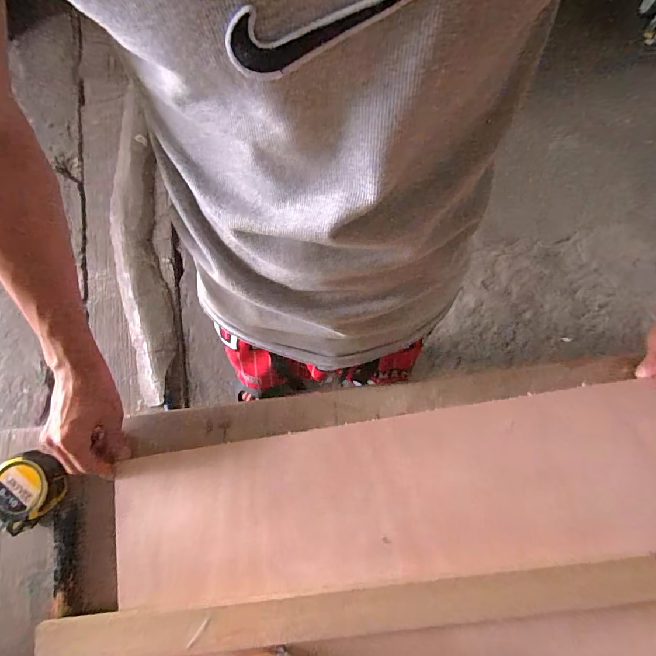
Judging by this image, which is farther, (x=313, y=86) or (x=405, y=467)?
(x=405, y=467)

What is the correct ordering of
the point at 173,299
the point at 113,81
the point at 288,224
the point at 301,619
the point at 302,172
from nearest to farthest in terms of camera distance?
the point at 302,172 → the point at 288,224 → the point at 301,619 → the point at 173,299 → the point at 113,81

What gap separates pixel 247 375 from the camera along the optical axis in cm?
63.4

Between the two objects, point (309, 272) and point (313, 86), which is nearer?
point (313, 86)

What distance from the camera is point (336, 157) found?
0.233 metres

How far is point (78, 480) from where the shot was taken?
43.7 centimetres

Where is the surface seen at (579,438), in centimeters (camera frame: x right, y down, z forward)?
(27.5, 12.1, 46.8)

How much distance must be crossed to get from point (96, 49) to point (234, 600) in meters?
1.866

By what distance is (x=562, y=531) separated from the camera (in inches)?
17.05

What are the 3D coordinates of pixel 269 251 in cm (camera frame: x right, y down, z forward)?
(-4.6, -5.9, 30.8)

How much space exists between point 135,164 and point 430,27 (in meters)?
1.548

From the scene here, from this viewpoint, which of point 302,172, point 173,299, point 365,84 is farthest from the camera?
point 173,299

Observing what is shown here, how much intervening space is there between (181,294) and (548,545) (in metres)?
1.224

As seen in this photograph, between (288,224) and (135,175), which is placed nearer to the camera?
(288,224)

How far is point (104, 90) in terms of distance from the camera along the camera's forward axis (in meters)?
1.491

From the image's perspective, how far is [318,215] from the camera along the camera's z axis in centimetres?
26.9

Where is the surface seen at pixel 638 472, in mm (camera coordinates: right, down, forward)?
(328, 153, 456)

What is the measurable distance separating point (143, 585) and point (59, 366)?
0.781 ft

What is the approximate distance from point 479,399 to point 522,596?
190 millimetres

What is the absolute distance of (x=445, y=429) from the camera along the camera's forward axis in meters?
0.463

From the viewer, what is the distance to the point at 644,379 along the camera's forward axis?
49.0 centimetres

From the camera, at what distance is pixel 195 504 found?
43.3cm

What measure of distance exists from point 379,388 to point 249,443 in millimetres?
161
